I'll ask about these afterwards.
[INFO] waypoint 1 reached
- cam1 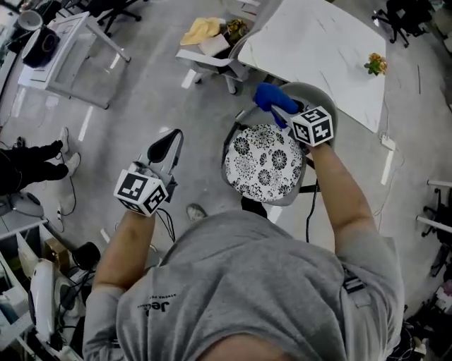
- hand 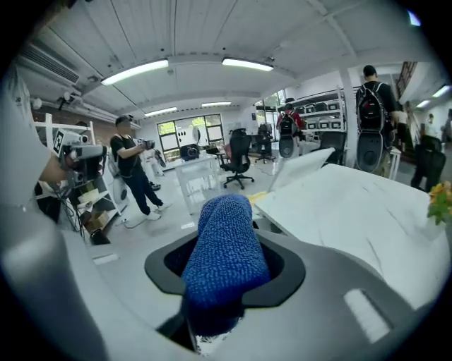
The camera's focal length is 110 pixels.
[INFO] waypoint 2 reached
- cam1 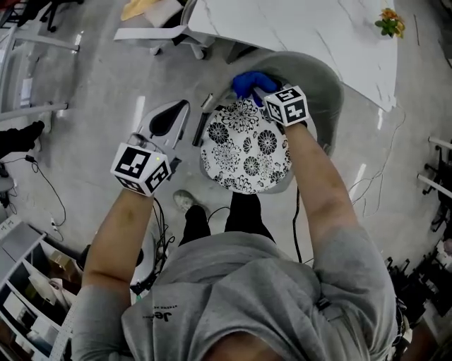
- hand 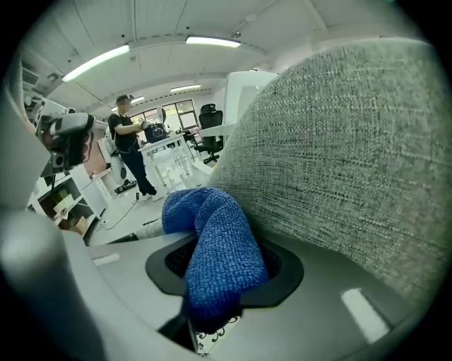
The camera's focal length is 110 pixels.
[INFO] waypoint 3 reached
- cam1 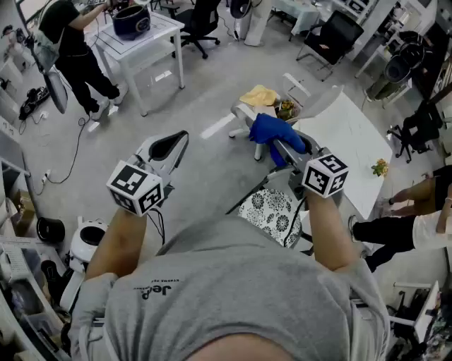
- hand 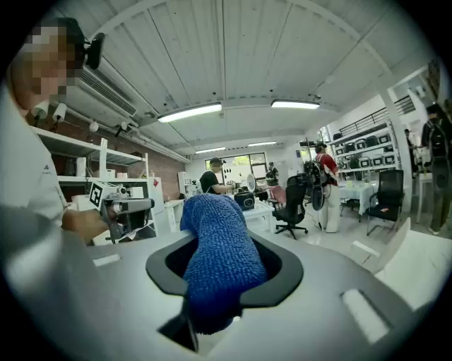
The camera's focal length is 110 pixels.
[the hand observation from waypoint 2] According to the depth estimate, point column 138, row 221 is 114 cm from the camera.
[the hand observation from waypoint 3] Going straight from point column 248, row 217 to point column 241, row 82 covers 220 cm.
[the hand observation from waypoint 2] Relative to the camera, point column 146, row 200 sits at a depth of 154 cm.
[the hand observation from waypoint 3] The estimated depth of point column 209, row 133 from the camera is 348 cm.
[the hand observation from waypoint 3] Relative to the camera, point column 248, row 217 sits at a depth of 123 cm.
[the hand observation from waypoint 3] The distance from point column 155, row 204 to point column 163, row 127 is 204 cm.
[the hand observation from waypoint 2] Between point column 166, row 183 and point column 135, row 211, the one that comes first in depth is point column 135, row 211.
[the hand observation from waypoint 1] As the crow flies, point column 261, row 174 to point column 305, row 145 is 127 cm.
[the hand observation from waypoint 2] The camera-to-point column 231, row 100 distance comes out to 26 cm.
